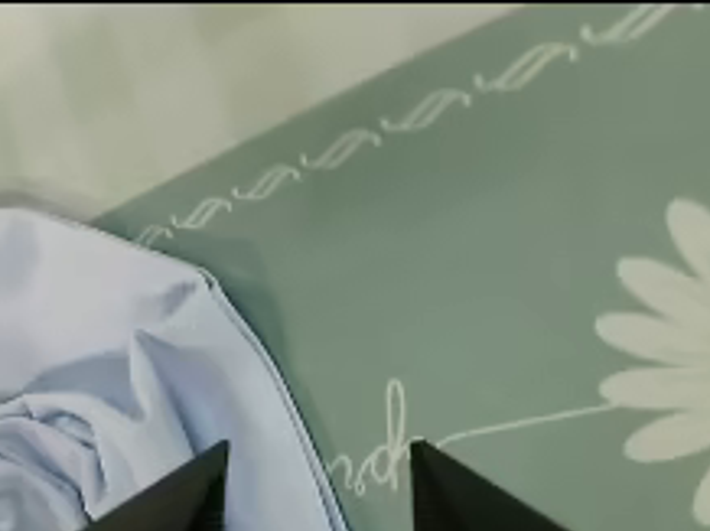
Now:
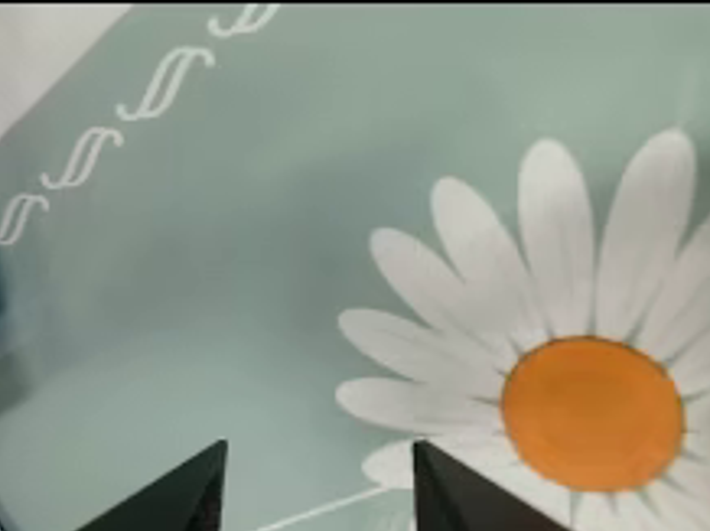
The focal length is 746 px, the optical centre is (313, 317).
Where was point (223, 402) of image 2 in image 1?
[467, 311]
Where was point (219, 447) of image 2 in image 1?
on the gripper
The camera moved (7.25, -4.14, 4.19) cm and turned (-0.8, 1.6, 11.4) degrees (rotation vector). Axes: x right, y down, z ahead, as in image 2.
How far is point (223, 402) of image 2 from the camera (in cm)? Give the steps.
Match in image 1: (467, 311)
Lens distortion: small
Without the rotation = (467, 311) rotated by (0.8, -1.6, -11.4) degrees = (440, 273)
Parallax in x = 440 − 223 = 217 px
Pixels from centre = 440 − 313 = 127 px
Depth = (focal length × move right − pixels from centre × move ahead) / parallax = (746 × 7.25 − 127 × 4.19) / 217 = (5408.5 − 532.13) / 217 = 4876.37 / 217 = 22.5 cm
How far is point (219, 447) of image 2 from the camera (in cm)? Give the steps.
Match in image 1: it moves with the camera, so can't triangulate
Depth ≈ 18.8 cm
